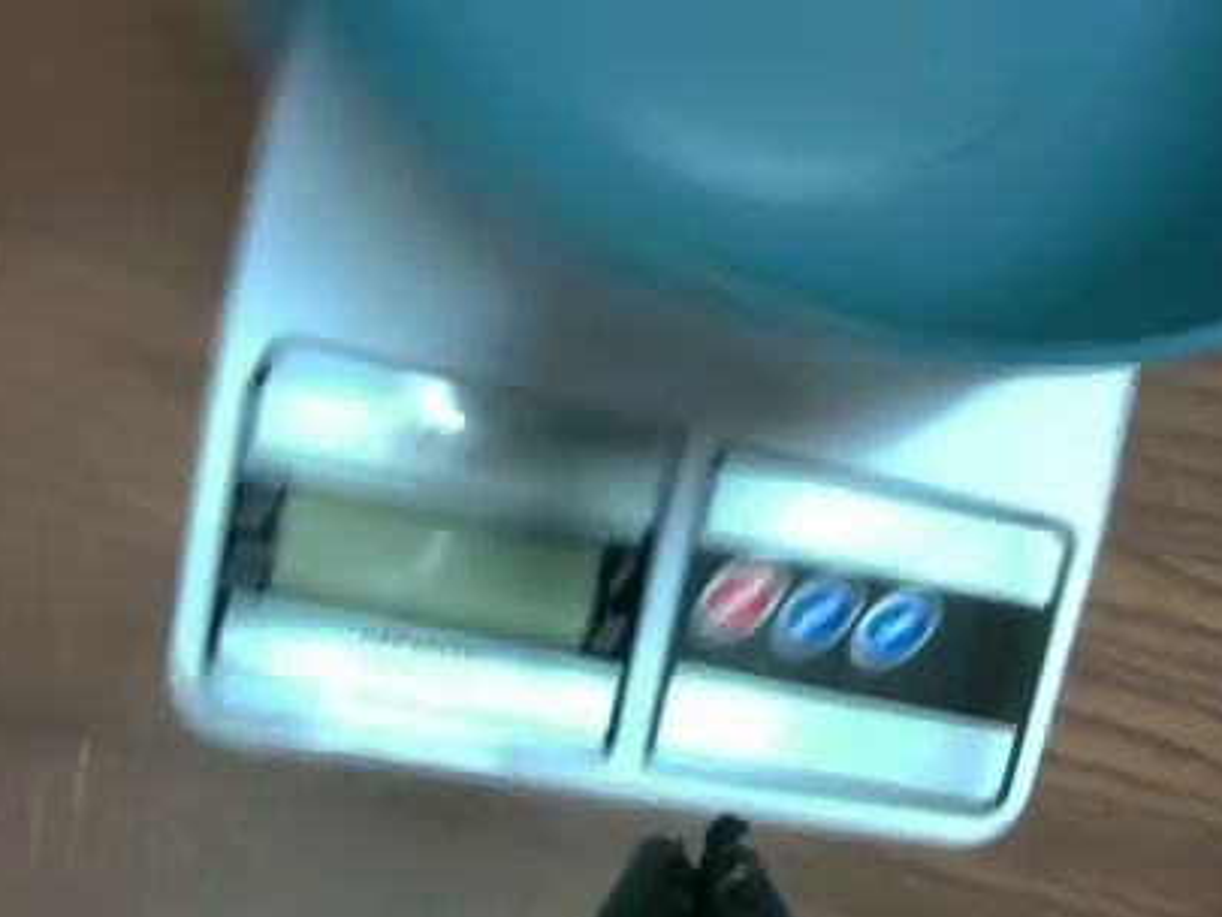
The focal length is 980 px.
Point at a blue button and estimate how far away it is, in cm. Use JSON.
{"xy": [897, 628], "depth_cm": 17.4}
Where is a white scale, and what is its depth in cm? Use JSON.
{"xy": [623, 556], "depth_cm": 16.5}
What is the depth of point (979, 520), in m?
0.17
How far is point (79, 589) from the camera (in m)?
0.17
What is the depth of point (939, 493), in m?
0.17
